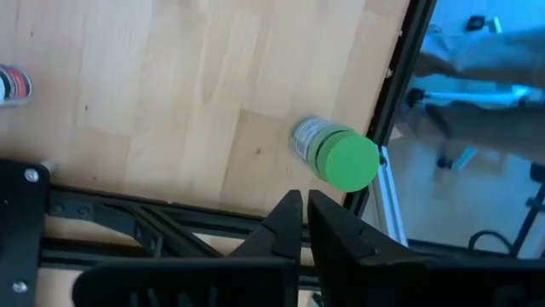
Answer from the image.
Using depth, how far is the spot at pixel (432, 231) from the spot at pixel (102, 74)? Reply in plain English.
The estimated distance from the spot at pixel (102, 74) to the spot at pixel (432, 231) is 65.1 in.
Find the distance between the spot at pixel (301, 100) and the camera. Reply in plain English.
The camera sees the spot at pixel (301, 100) at a depth of 11.0 in.
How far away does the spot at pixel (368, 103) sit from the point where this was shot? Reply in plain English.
The distance from the camera to the spot at pixel (368, 103) is 11.7 in.
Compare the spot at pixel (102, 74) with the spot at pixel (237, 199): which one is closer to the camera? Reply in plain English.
For the spot at pixel (102, 74) versus the spot at pixel (237, 199), closer to the camera is the spot at pixel (102, 74).
